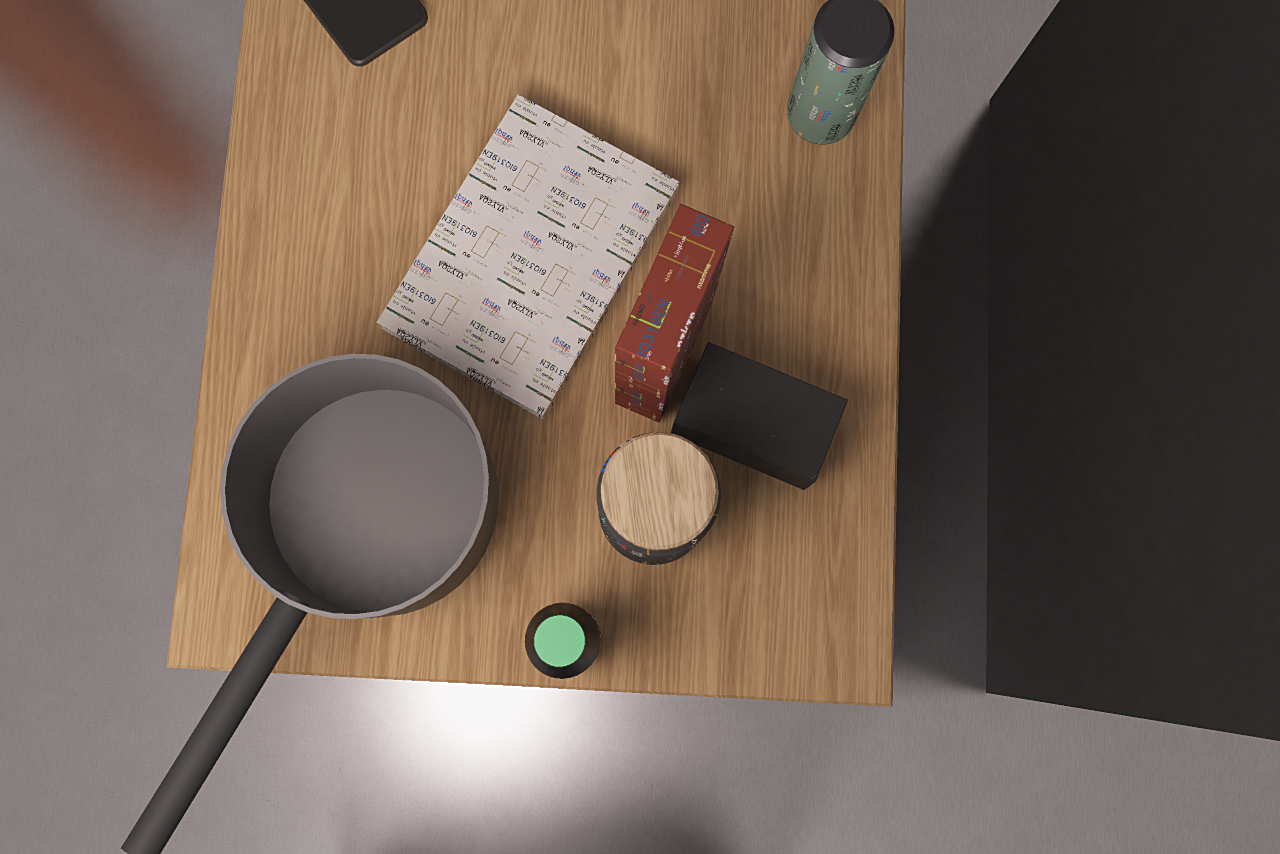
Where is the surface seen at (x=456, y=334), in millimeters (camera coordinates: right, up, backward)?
(-131, 66, -864)

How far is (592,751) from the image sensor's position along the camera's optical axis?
1.53 m

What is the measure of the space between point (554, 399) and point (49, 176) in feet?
3.67

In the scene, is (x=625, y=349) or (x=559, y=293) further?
(x=559, y=293)

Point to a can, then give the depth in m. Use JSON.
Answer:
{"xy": [839, 68], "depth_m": 0.790}

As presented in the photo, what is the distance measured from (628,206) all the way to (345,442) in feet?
0.87

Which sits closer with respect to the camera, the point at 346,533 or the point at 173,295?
the point at 346,533

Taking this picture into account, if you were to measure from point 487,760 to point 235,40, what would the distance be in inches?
40.93

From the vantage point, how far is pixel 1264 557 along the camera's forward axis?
35.46 inches

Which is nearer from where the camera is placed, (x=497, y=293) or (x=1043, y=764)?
(x=497, y=293)

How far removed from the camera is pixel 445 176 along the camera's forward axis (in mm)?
903

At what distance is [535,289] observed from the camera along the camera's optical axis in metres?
0.87

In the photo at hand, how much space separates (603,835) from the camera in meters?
1.51

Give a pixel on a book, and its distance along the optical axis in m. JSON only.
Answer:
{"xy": [529, 256], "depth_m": 0.875}

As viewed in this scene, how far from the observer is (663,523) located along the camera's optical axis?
0.74 m

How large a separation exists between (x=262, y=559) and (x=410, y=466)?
0.404 ft

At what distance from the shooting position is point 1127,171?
3.921ft

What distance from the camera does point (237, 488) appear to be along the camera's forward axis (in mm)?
789

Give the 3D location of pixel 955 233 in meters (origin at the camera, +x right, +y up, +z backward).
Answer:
(0.432, 0.265, -1.654)
